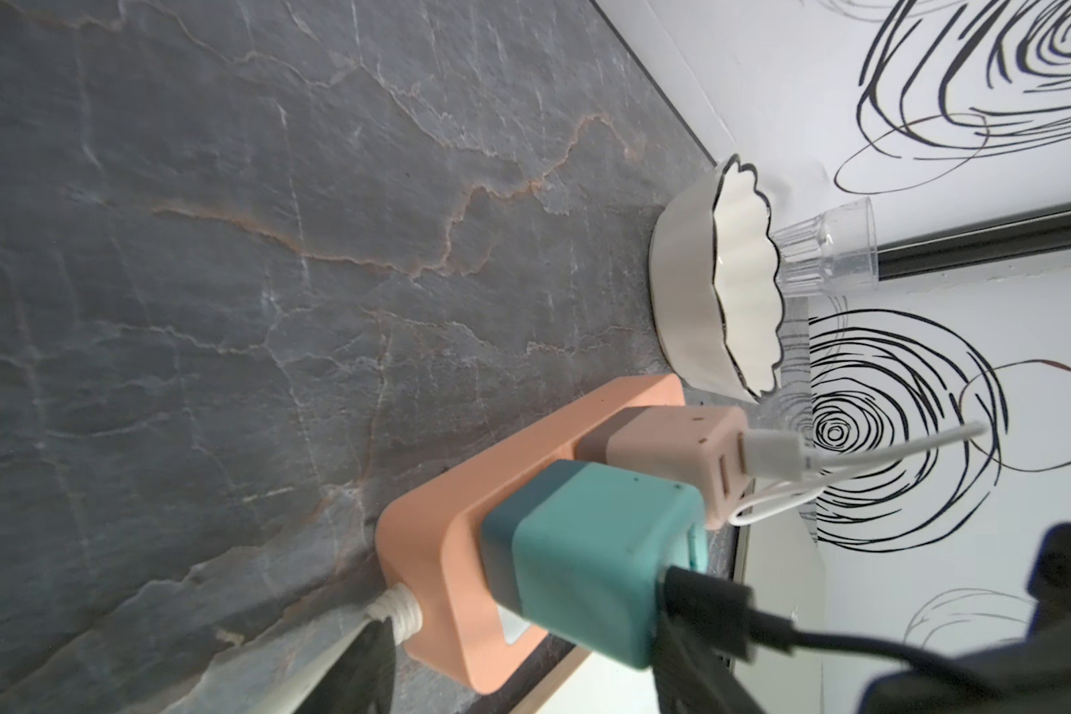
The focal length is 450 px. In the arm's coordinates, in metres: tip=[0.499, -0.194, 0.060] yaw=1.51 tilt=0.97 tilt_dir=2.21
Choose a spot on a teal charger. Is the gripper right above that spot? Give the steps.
Teal charger: pixel (580, 541)
Going straight down, the gripper lands at: (434, 602)
Gap right in the image ≈ 0.011 m
Gap up in the image ≈ 0.018 m
Image right, in the arm's axes = (cos(yaw), sin(yaw)) = (cos(1.51), sin(1.51)) = (0.061, 0.998)
Image up, in the arm's axes = (-sin(yaw), cos(yaw)) = (-0.998, 0.061)
Move = gap right × image right + gap up × image up = 0.011 × (0.061, 0.998) + 0.018 × (-0.998, 0.061) = (-0.017, 0.012) m
New position = tip + move = (0.499, -0.194) + (-0.017, 0.012) = (0.482, -0.182) m
Length of the move = √((-0.017)² + 0.012²) = 0.021 m
Lined up (within 0.02 m)? 0.021 ≥ 0.02, so no
